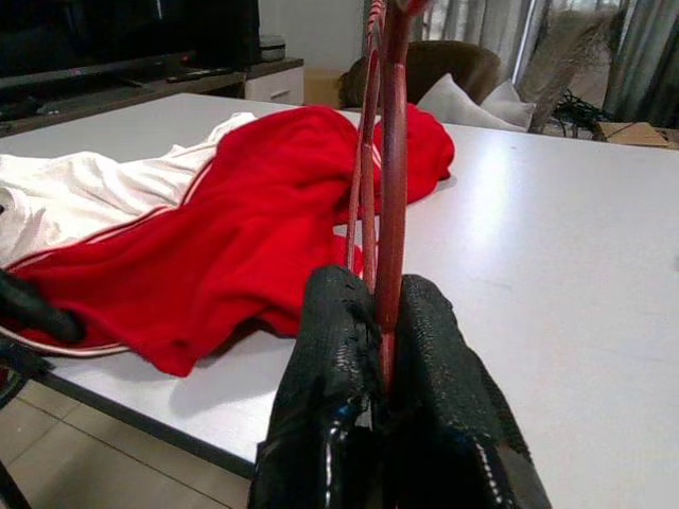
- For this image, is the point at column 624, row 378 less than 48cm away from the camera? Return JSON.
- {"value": true}
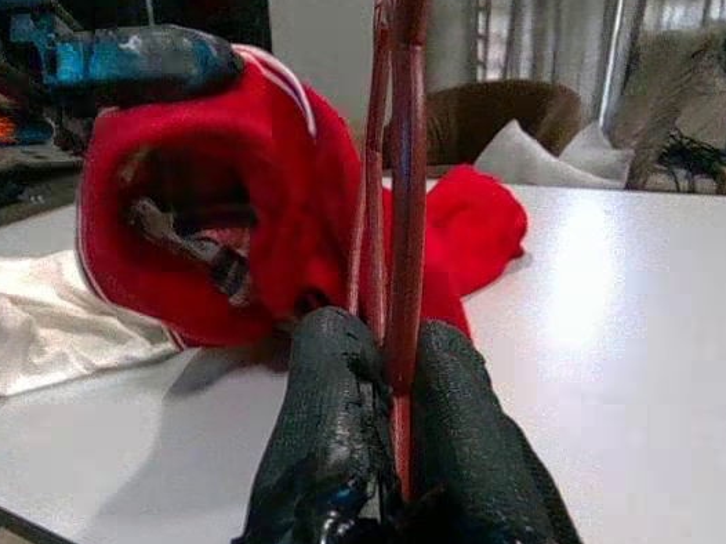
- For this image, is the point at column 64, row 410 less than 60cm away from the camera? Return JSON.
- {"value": true}
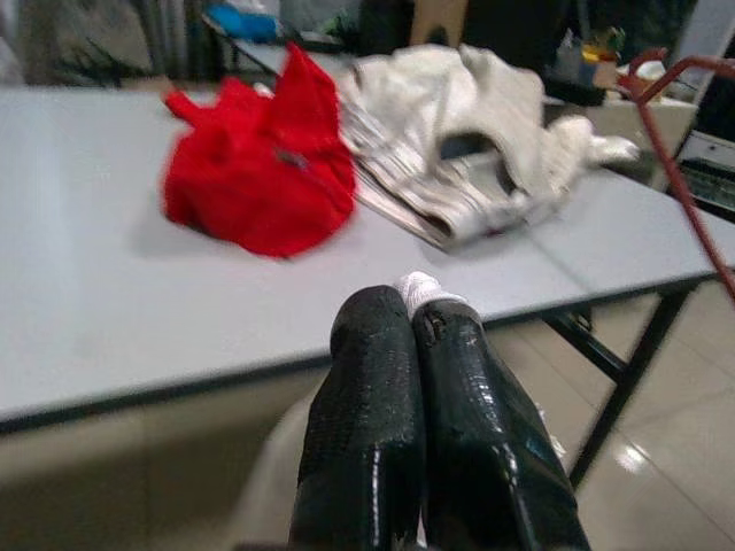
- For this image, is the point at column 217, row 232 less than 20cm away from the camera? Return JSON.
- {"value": false}
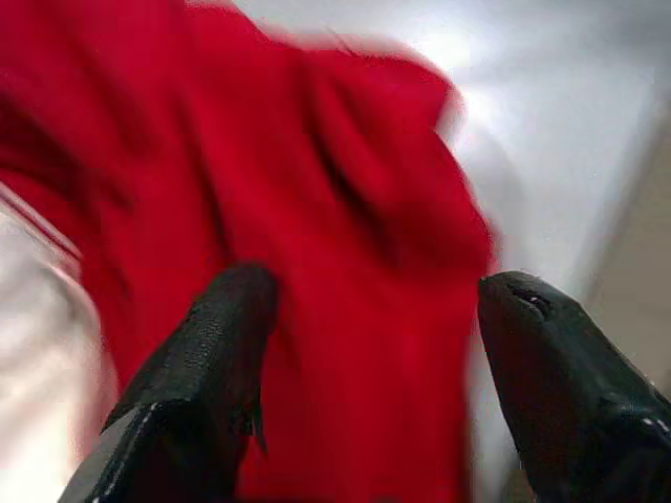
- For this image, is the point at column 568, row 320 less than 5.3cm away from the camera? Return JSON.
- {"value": false}
